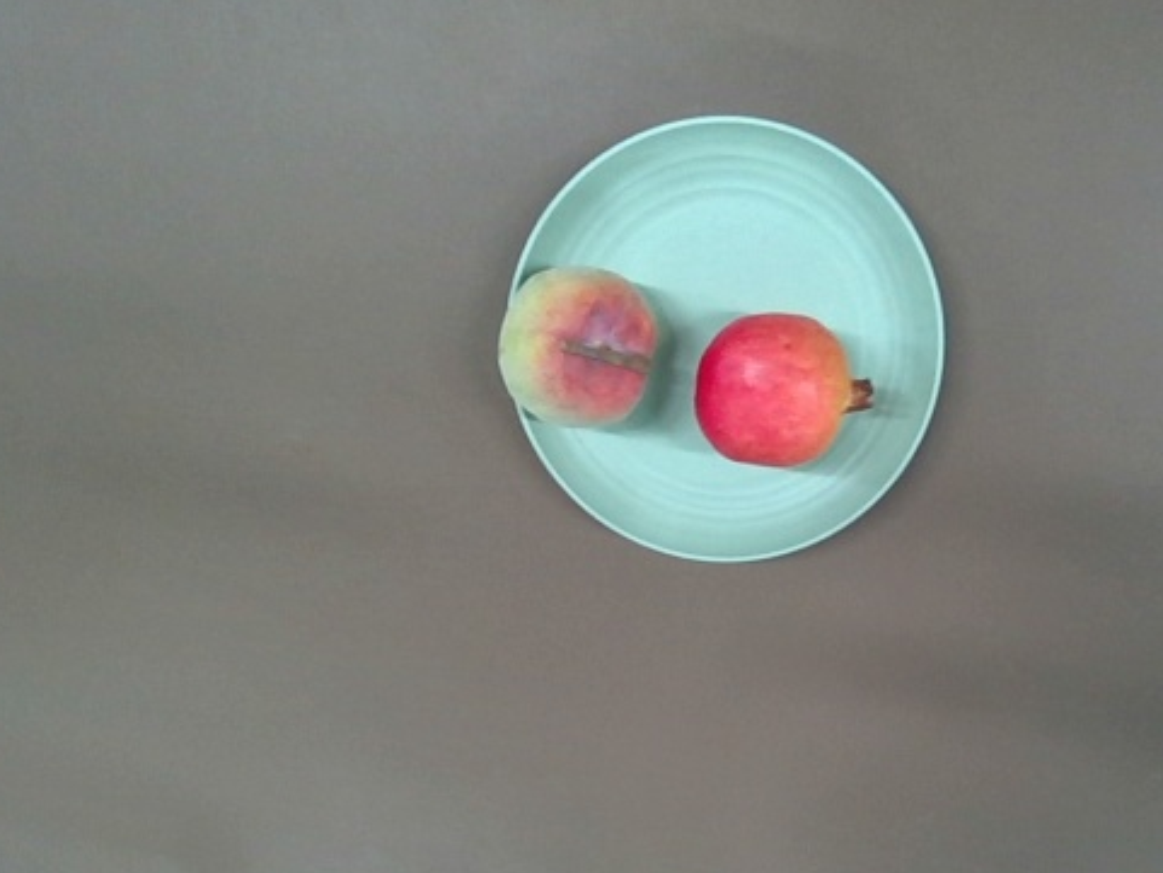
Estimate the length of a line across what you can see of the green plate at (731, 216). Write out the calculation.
True span ≈ 22.9 cm
Opposite edges: (717, 116), (742, 558)
Span in pixels = √((742 − 717)² + (558 − 116)²) = 443 px
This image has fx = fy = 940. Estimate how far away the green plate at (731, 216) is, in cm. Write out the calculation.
Distance from the camera = focal length × true span / span in pixels = 940 × 22.9 / 443 = 48.6 cm
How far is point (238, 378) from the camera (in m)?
0.540
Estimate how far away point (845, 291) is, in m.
0.491
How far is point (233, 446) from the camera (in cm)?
55.5
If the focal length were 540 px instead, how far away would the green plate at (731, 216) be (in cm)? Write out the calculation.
Distance from the camera = focal length × true span / span in pixels = 540 × 22.9 / 443 = 27.9 cm
